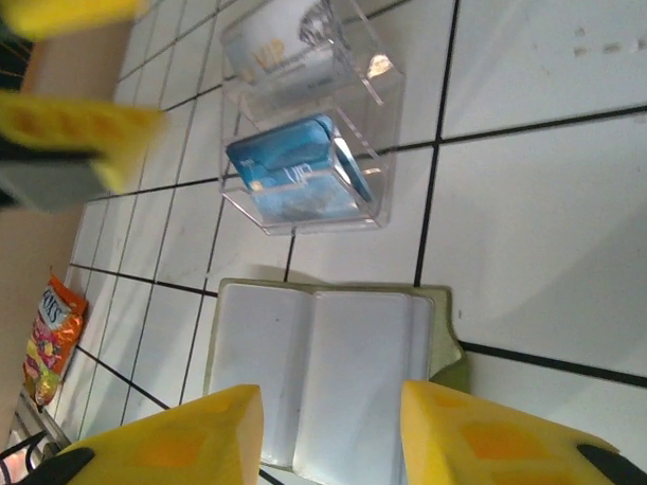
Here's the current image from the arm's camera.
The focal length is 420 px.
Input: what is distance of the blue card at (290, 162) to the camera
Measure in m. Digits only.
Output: 0.238
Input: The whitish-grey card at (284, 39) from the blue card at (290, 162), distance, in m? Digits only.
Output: 0.070
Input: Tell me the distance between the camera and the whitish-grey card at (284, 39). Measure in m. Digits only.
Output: 0.238
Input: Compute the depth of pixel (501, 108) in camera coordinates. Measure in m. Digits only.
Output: 0.198
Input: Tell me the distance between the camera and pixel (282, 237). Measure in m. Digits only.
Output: 0.290
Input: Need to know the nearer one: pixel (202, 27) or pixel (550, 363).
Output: pixel (550, 363)
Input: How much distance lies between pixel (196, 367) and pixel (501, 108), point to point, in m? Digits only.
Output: 0.276
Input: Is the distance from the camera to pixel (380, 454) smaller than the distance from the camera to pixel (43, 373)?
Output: Yes.
